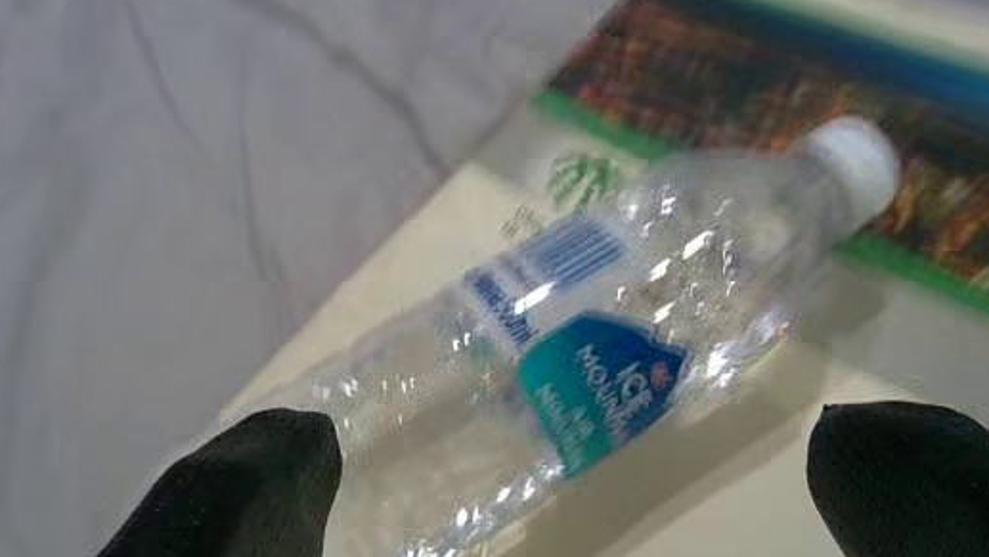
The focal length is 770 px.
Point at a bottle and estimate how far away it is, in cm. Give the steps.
Position in the image: (634, 311)
Edge pixels: (501, 256), (622, 445)
Apparent size = sqrt((622 - 501)^2 + (445 - 256)^2) = 224 px
True size ≈ 5.1 cm
Distance = focal length * true size / apparent size = 770 * 5.1 / 224 = 17.5 cm
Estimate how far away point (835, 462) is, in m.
0.096
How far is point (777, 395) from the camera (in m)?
0.201
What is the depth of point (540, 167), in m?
0.248
